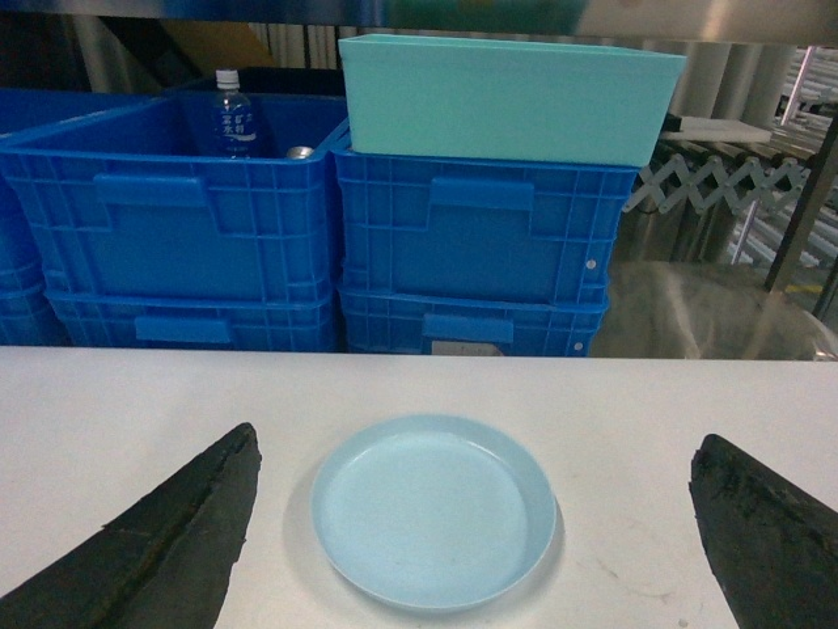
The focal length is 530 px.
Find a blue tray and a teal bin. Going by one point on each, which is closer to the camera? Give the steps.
Blue tray: pixel (436, 510), depth ≈ 40.7 cm
Teal bin: pixel (504, 93), depth ≈ 48.9 cm
Depths: 40.7 < 48.9
Closer: blue tray
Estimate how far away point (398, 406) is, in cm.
51.6
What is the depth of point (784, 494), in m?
0.081
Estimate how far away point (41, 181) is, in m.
0.511
